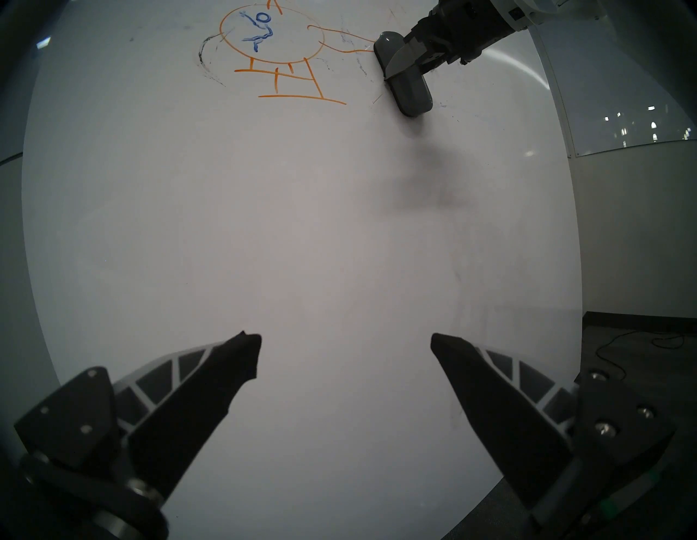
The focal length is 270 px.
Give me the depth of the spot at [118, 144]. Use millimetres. The spot at [118, 144] sits about 191 millimetres away.
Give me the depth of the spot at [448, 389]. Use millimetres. The spot at [448, 389] sits about 391 millimetres away.
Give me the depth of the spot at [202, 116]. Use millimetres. The spot at [202, 116] sits about 228 millimetres away.
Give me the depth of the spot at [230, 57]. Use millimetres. The spot at [230, 57] sits about 239 millimetres away.
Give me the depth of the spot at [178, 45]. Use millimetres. The spot at [178, 45] sits about 211 millimetres away.
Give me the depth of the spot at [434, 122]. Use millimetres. The spot at [434, 122] sits about 393 millimetres away.
